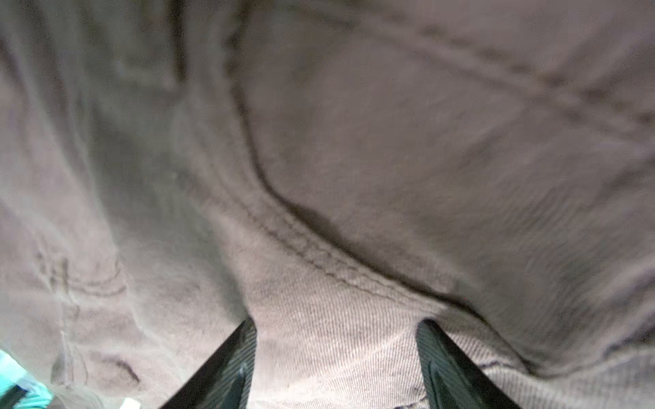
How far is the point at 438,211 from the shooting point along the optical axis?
0.067 metres

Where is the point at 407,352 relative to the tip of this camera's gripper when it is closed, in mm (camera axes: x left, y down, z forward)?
(-31, 10, 4)

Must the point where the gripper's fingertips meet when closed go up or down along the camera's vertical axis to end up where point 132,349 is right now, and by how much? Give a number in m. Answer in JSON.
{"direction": "down", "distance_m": 0.036}

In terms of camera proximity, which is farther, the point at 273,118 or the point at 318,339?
the point at 318,339

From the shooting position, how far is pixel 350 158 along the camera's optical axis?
64mm

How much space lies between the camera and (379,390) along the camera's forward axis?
11.7cm

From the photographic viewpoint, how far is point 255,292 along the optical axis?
95 mm

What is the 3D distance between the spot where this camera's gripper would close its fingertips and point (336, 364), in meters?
0.026

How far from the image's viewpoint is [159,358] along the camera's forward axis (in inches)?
5.57

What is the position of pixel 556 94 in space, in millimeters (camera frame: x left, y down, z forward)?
(-45, -20, 47)

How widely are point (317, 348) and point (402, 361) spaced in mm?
38

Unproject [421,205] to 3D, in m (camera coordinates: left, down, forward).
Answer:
(-0.025, 0.001, 0.067)

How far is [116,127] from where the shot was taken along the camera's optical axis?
2.86 inches

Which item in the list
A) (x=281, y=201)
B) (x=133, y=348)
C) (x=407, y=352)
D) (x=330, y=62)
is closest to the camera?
(x=330, y=62)

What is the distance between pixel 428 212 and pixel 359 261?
29 millimetres

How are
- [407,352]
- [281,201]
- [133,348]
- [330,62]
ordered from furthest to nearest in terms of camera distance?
[133,348]
[407,352]
[281,201]
[330,62]

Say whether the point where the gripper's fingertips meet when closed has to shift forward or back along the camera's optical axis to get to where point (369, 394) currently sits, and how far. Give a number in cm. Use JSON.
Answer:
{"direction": "forward", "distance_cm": 2.5}

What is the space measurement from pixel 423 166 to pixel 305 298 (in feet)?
0.212

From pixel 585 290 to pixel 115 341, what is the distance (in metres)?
0.229

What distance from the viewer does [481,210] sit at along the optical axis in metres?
0.064

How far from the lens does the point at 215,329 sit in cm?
11.4

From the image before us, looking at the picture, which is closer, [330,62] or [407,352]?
[330,62]

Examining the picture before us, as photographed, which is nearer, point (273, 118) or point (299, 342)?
point (273, 118)

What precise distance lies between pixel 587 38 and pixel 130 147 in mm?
118

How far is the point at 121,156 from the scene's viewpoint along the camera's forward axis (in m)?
0.077

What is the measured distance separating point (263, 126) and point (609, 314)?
0.116 m

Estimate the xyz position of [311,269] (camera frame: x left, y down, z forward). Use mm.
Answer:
(9, 23, 84)
